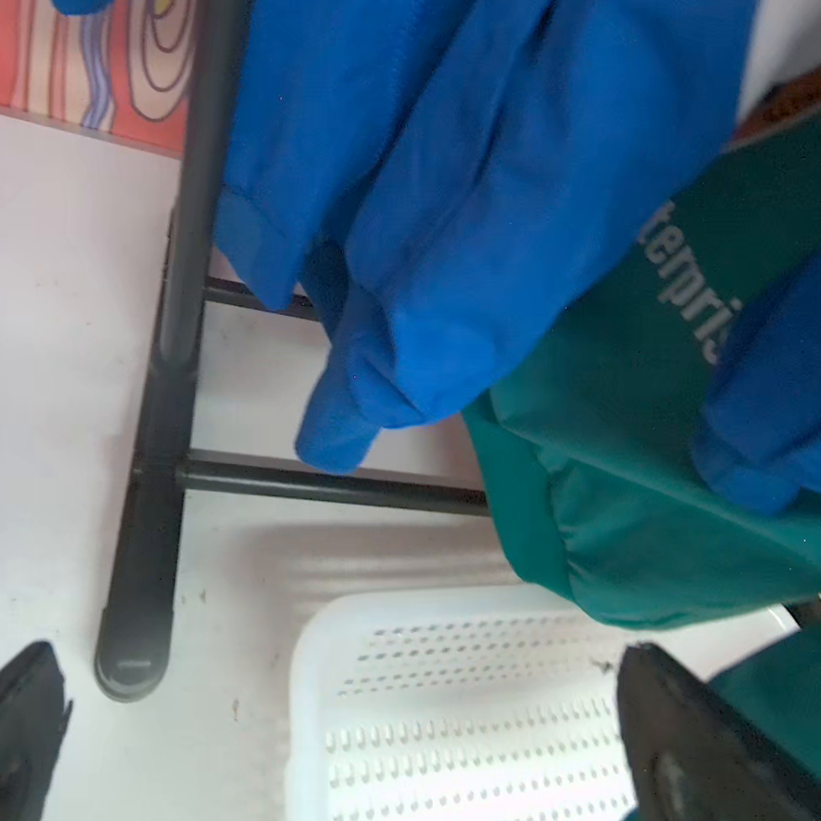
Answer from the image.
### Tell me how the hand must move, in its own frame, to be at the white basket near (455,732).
79mm to the right, 275mm down, 156mm forward

